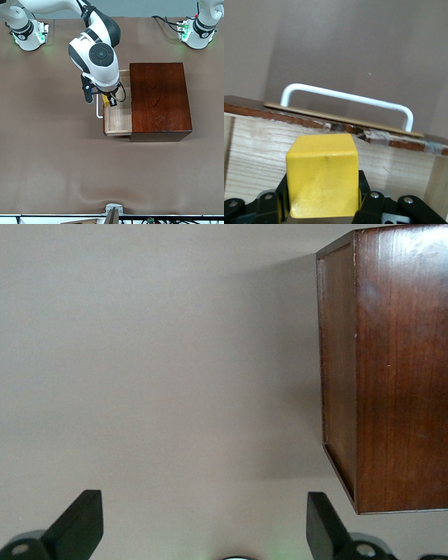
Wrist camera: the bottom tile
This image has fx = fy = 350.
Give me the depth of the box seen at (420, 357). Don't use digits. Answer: Thirty-nine centimetres.
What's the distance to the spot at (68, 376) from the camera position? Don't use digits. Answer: Sixty-four centimetres.
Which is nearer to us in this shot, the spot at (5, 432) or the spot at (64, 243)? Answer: The spot at (64, 243).
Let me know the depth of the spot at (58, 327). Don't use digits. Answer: Sixty-two centimetres.
